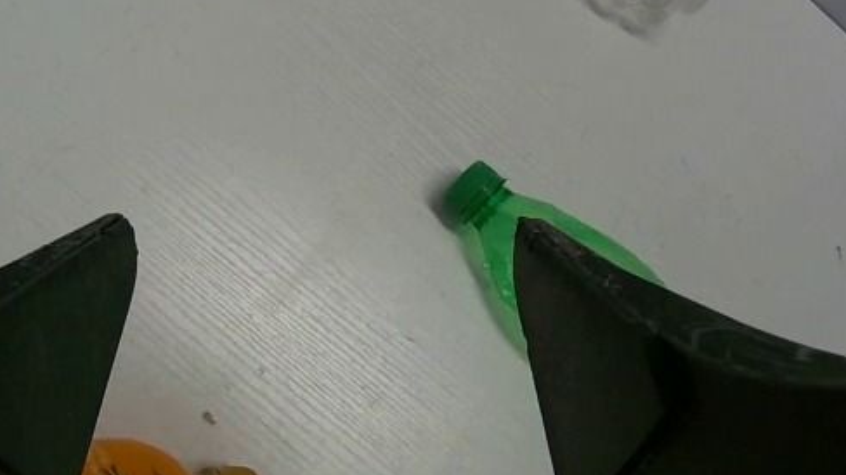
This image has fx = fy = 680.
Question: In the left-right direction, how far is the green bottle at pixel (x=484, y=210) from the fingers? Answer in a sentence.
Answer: The lateral offset of the green bottle at pixel (x=484, y=210) from the gripper fingertips is 7.5 cm to the right.

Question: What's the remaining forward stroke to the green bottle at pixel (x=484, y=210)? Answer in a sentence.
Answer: Looking down the gripper's axis, the fingertips are behind the green bottle at pixel (x=484, y=210) by 11.6 cm.

